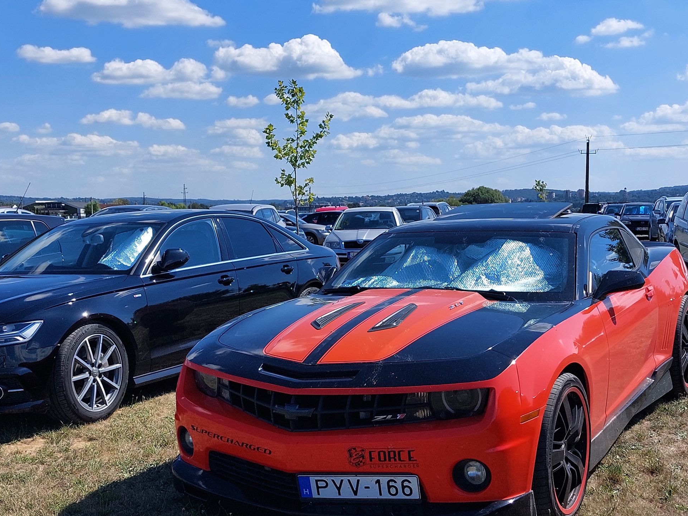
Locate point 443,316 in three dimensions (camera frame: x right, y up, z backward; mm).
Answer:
(473, -279, -3722)

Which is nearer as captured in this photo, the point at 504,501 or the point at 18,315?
the point at 504,501

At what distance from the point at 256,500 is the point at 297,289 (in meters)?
4.26

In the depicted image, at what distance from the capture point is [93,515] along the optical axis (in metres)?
3.83

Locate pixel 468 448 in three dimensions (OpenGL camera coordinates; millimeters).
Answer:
(493, -753, -3064)

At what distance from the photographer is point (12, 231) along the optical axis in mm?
8595

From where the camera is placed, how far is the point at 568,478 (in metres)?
3.51

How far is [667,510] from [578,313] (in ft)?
3.29

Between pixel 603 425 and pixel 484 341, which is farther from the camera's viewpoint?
pixel 603 425

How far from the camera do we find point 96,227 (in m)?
6.74

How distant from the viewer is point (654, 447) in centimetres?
460

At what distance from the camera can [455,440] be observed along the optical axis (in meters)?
3.07

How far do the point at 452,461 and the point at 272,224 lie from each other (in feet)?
16.5

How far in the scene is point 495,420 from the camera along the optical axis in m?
3.06

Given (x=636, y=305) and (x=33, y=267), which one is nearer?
(x=636, y=305)

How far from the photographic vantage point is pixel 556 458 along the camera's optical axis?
3381 mm

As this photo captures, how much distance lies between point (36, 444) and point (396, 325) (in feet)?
9.55

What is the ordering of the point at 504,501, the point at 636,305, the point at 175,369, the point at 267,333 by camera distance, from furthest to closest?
the point at 175,369 > the point at 636,305 > the point at 267,333 > the point at 504,501

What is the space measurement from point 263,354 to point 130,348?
109 inches

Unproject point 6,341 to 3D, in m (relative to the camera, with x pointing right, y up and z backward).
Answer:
(-2.25, -0.56, -5.21)

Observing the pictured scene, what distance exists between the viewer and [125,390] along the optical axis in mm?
5871

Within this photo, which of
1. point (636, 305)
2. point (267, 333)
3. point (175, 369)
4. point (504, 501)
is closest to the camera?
point (504, 501)

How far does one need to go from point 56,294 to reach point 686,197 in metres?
14.5
